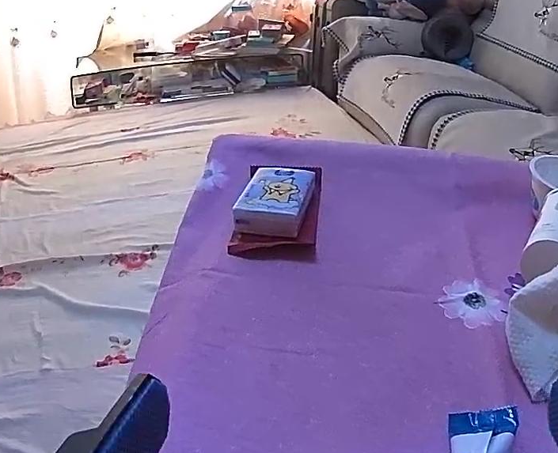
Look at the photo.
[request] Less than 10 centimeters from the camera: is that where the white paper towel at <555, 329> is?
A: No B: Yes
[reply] A
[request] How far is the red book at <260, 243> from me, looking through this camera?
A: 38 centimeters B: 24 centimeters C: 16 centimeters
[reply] A
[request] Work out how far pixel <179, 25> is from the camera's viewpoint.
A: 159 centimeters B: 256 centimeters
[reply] B
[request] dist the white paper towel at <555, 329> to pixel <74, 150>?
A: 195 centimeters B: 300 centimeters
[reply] A
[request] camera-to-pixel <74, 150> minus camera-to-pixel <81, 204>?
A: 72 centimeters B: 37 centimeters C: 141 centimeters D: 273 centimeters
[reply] B
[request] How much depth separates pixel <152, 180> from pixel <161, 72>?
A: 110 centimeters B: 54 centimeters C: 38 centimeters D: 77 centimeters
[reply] D
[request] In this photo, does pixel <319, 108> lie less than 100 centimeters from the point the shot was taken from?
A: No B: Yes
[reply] A
